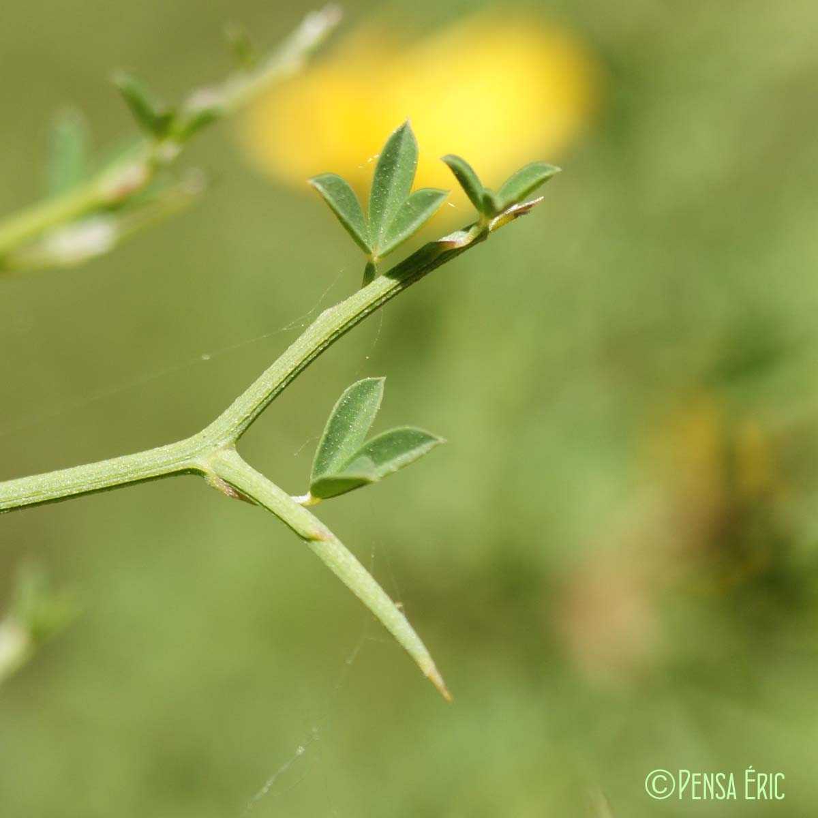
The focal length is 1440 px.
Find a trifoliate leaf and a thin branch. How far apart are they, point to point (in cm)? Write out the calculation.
Trifoliate leaf: pixel (392, 181), depth ≈ 7.6 cm
Thin branch: pixel (327, 553), depth ≈ 6.9 cm
Offset in the image plane ≈ 1.9 cm
Depth offset = 7.6 - 6.9 = 0.7 cm
Total distance = √(offset in the image plane² + depth offset²) = √(1.9² + 0.7²) = 2.0 cm
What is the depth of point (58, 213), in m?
0.09
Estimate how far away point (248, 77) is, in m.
0.10
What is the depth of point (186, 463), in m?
0.07
